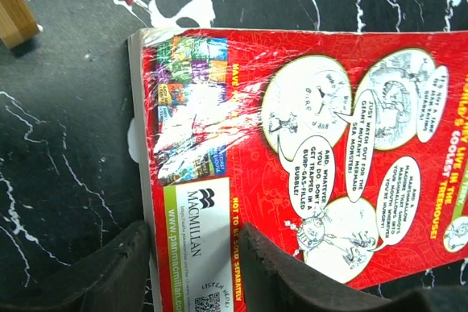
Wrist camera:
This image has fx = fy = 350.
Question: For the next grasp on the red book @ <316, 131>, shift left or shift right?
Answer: That's right.

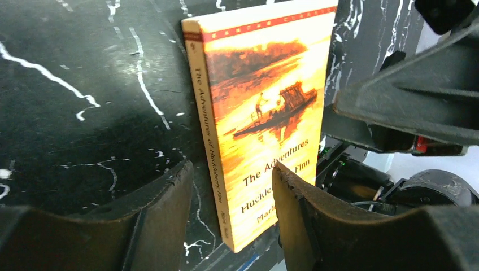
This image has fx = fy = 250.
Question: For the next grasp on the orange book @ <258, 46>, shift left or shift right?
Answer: That's right.

